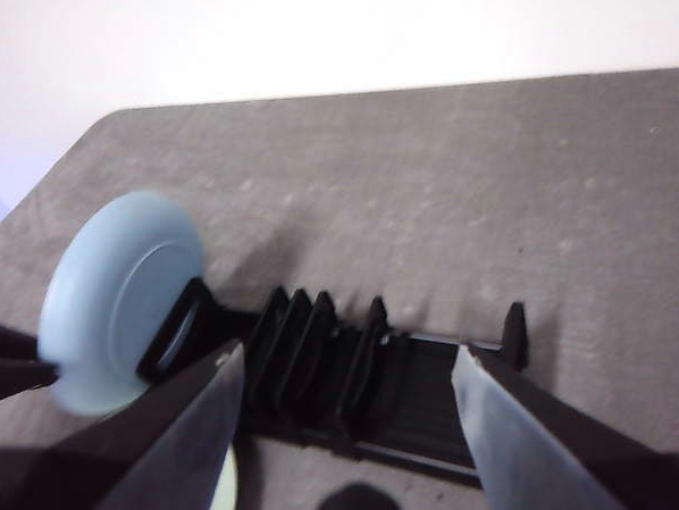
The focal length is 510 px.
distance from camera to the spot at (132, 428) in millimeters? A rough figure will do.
85

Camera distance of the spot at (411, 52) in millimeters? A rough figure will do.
702

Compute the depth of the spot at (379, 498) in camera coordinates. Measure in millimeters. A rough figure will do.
392

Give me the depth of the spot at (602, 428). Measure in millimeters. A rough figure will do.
88

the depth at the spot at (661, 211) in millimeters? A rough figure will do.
474

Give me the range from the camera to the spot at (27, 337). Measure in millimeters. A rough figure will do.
378

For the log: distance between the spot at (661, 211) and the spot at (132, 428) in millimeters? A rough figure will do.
517

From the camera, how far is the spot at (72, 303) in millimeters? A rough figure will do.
362

